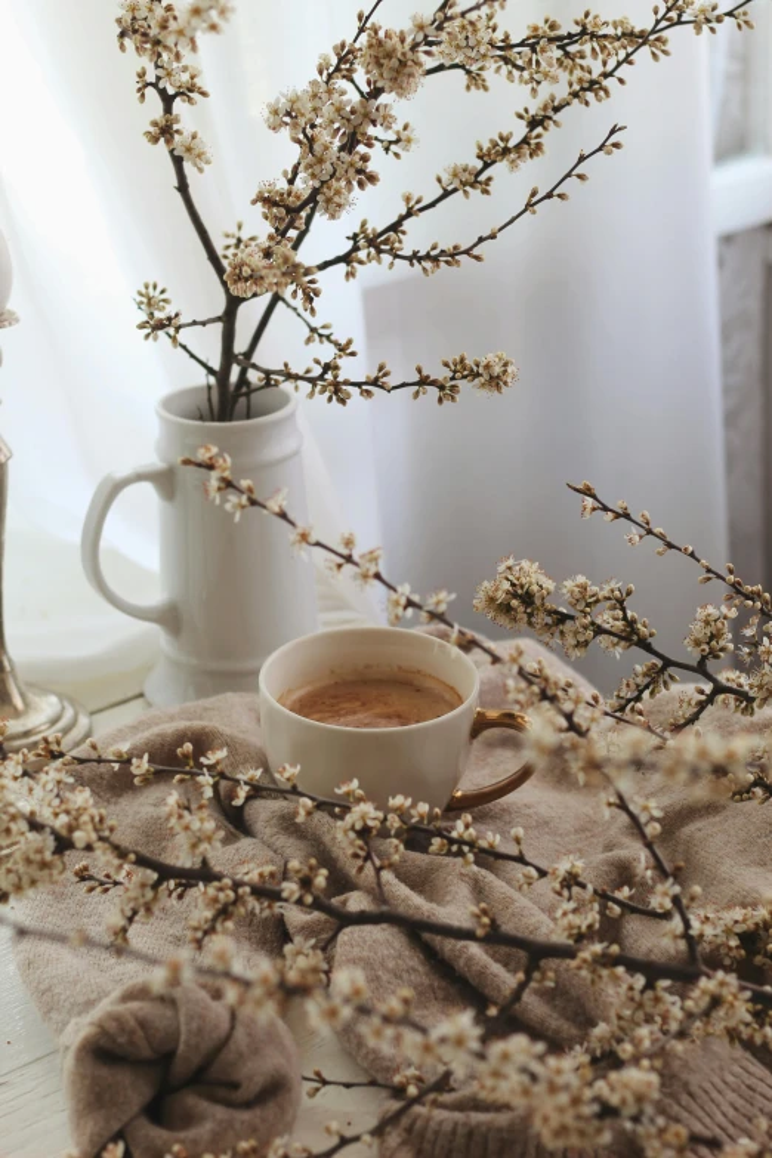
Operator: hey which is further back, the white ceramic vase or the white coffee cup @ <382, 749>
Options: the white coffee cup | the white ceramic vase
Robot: the white ceramic vase
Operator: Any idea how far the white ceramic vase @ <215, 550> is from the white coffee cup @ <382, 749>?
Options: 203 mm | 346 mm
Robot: 203 mm
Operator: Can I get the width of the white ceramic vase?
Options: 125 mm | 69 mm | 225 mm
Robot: 125 mm
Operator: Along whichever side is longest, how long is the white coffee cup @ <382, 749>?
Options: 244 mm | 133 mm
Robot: 133 mm
